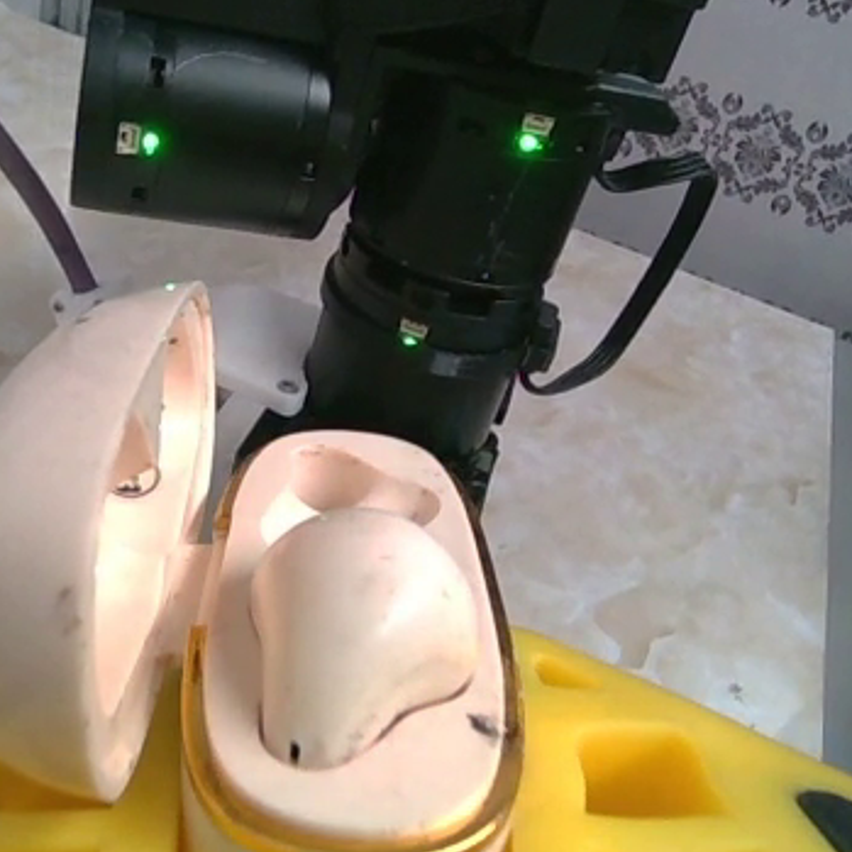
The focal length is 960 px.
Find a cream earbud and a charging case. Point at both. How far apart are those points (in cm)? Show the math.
Cream earbud: pixel (362, 606), depth ~ 5.9 cm
Charging case: pixel (69, 582), depth ~ 5.7 cm
Gap across the image ~ 1.7 cm
Depth gap = 5.9 - 5.7 = 0.2 cm
Straight-line distance = sqrt(gap across the image**2 + depth gap**2) = sqrt(1.7**2 + 0.2**2) = 1.7 cm
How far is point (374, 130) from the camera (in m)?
0.23
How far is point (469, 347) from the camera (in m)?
0.24
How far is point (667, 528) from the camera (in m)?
0.42
